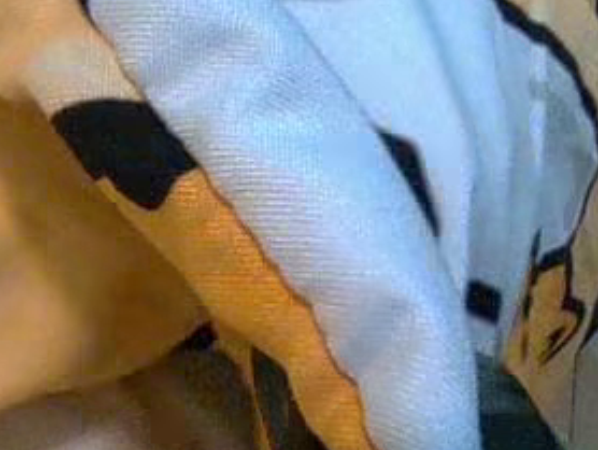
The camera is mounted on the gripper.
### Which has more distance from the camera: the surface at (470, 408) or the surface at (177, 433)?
I think the surface at (177, 433).

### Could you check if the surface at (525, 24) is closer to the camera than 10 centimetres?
no

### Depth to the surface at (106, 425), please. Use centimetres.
Roughly 13.5 centimetres.

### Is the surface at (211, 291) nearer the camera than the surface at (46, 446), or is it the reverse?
Going with the surface at (211, 291).

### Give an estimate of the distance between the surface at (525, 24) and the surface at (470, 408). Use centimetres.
15.2 centimetres

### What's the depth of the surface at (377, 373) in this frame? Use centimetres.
6.5 centimetres from the camera.

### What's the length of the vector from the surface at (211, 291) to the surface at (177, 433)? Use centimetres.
About 7.0 centimetres apart.

